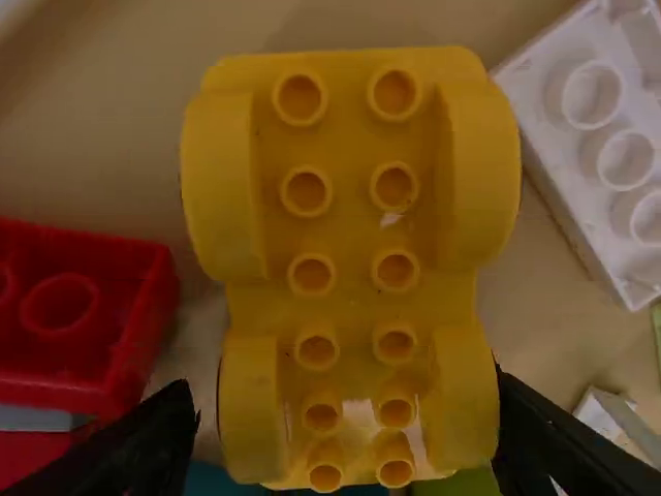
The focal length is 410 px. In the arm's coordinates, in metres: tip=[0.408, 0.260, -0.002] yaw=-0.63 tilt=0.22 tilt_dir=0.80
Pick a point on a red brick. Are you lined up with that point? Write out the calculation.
Red brick: at (72, 311)
Going straight down, the gripper lands at: (341, 398)
Error right in the image ≈ -0.055 m
Error up in the image ≈ 0.025 m
Image right, in the arm's axes = (cos(yaw), sin(yaw)) = (cos(-0.63), sin(-0.63)) = (0.808, -0.589)
Image up, in the arm's axes = (-sin(yaw), cos(yaw)) = (0.589, 0.808)
Move = error right × image right + error up × image up = -0.055 × (0.808, -0.589) + 0.025 × (0.589, 0.808) = (-0.030, 0.053) m
Goal = tip + move = (0.408, 0.260) + (-0.030, 0.053) = (0.378, 0.313) m
Distance to move = √((-0.030)² + 0.053²) = 0.061 m
Lined up (within 0.02 m)? 0.061 ≥ 0.02, so no
